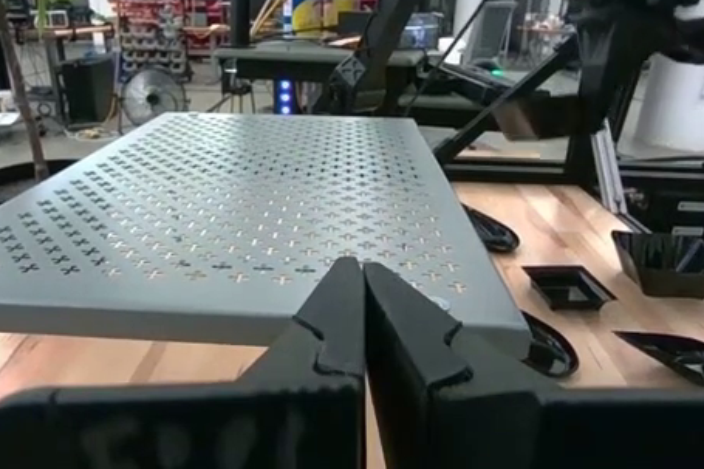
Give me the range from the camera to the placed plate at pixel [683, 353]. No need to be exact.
38 centimetres

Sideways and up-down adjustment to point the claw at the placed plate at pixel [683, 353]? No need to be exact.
right 26 centimetres, then down 19 centimetres

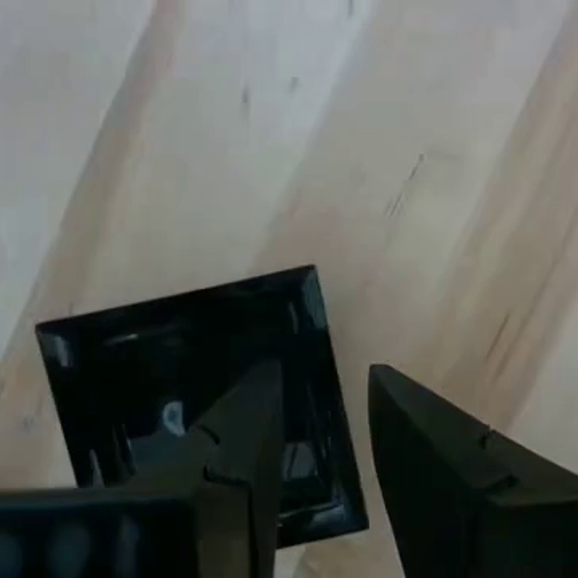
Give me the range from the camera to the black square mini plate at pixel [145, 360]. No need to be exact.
13 centimetres

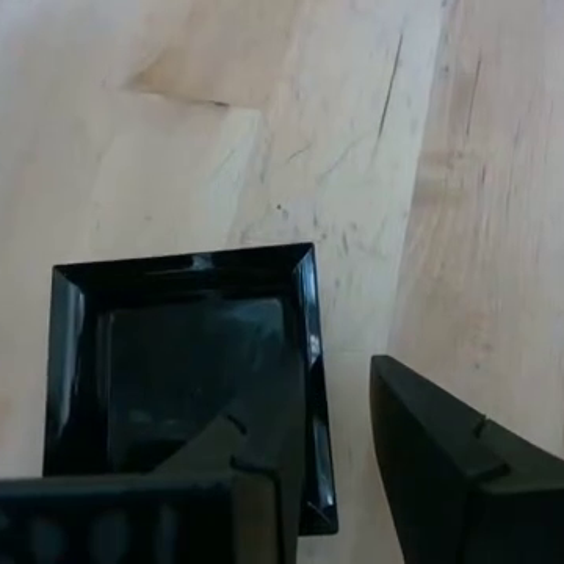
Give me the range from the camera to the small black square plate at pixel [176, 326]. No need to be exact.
13 centimetres

